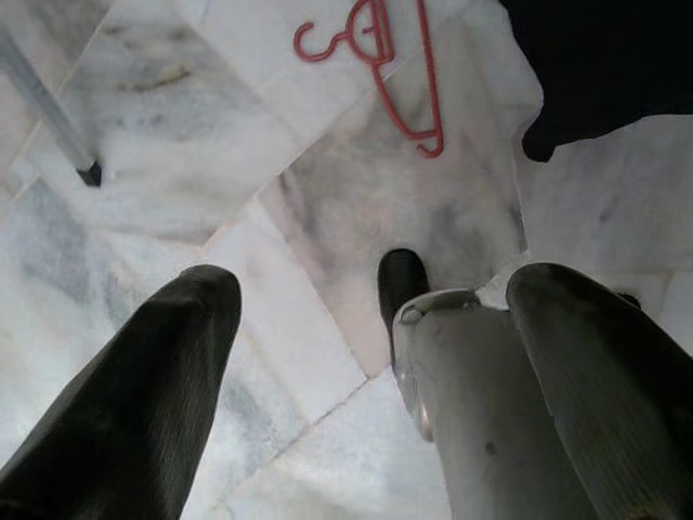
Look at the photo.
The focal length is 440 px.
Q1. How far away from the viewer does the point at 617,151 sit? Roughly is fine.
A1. 0.58 metres

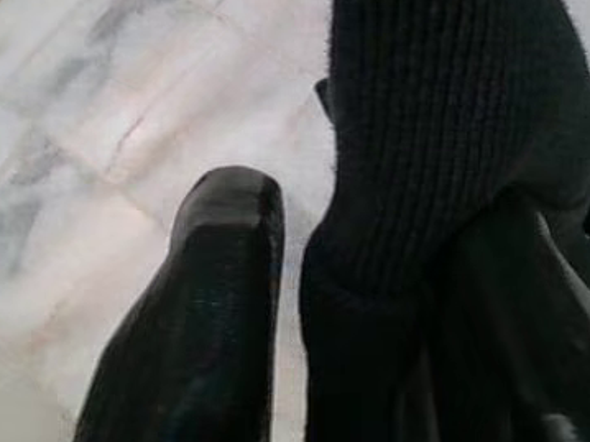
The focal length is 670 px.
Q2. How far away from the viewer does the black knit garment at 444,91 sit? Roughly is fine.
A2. 0.06 metres

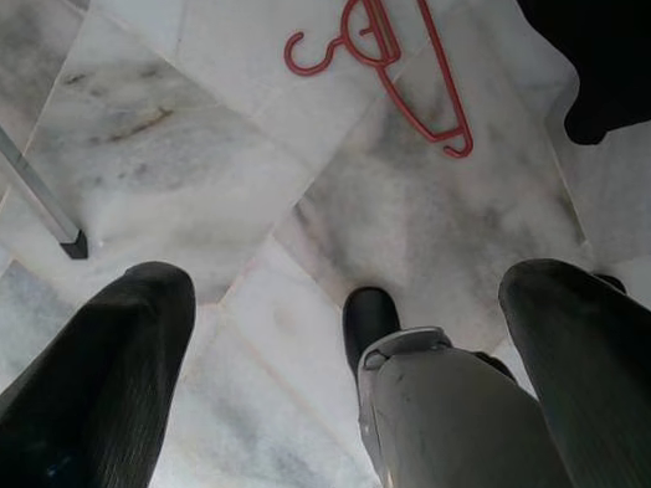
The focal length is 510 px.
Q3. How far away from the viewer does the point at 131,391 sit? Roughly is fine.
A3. 0.07 metres

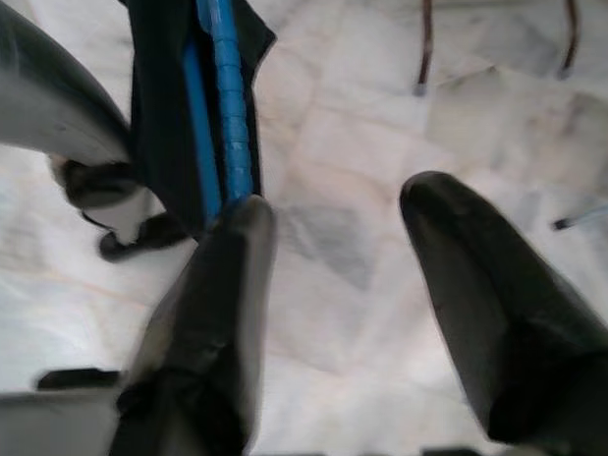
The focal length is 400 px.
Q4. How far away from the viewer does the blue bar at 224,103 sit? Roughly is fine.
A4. 0.18 metres

